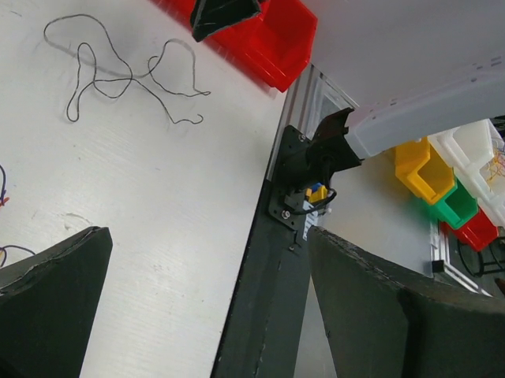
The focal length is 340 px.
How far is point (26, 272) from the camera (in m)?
0.091
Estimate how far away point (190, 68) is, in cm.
55.1
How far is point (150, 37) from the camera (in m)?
0.524
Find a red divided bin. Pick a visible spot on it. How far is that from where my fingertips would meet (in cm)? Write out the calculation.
Where the fingertips would meet: at (207, 234), depth ≈ 14.9 cm
Red divided bin: at (476, 234), depth ≈ 88.7 cm
Ahead = object depth − fingertip depth = 88.7 − 14.9 = 73.8 cm
Right of the fingertips ≈ 70.0 cm
Down from the fingertips ≈ 9.3 cm
Total distance = √(ahead² + right² + down²) = √(73.8² + 70.0² + 9.3²) = 102.1 cm
